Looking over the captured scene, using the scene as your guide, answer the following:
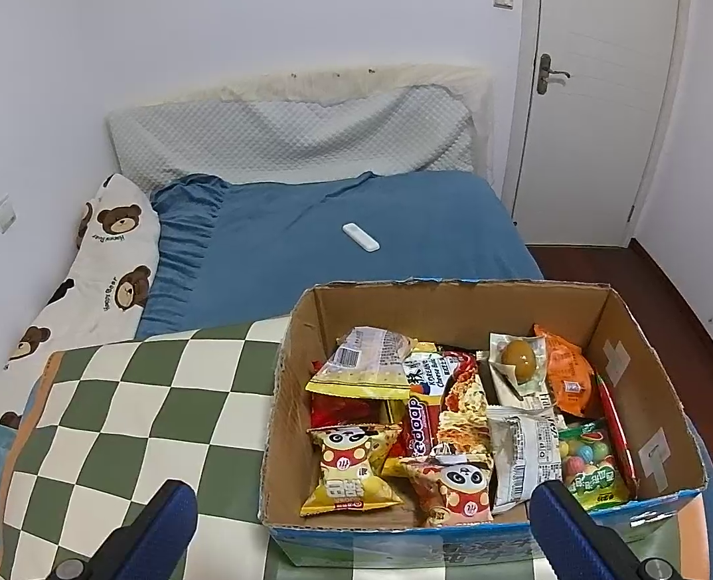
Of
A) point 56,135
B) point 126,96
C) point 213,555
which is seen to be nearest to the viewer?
point 213,555

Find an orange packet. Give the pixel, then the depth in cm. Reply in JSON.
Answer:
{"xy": [567, 378], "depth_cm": 37.0}

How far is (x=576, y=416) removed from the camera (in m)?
0.364

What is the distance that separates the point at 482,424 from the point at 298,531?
0.664ft

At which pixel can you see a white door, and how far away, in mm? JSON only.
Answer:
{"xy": [603, 72], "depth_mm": 1407}

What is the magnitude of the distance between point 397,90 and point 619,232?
1500 mm

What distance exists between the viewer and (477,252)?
3.935 feet

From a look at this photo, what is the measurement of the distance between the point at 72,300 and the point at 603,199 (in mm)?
2357

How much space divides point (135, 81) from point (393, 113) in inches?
41.12

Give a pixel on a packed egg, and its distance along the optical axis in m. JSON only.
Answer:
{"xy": [517, 355], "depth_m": 0.381}

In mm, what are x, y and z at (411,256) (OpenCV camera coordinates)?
(162, -101, 1198)

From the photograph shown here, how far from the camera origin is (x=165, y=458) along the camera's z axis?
368 millimetres

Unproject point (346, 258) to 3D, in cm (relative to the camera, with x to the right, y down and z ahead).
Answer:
(-2.8, -9.5, 120.8)

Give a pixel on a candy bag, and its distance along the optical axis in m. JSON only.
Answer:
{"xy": [591, 464], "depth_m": 0.299}

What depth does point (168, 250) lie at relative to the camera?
1.279 meters

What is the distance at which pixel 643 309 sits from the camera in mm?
1652

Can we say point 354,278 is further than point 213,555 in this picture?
Yes

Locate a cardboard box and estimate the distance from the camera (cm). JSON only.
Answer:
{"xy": [651, 378], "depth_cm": 30.2}

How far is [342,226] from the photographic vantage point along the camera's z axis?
1337 millimetres

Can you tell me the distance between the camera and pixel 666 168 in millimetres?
1619

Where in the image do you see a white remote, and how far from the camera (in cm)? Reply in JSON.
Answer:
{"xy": [360, 238], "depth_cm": 127.9}

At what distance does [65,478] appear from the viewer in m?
0.343

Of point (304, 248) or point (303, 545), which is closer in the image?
point (303, 545)
